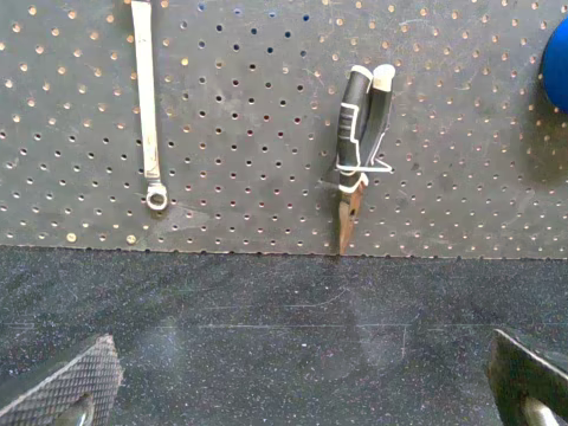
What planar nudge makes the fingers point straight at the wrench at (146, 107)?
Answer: left: 13.1 cm / up: 1.6 cm
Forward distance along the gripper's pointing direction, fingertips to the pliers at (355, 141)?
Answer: approx. 22.6 cm
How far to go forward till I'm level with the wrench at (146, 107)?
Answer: approx. 22.6 cm
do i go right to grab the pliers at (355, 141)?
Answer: yes
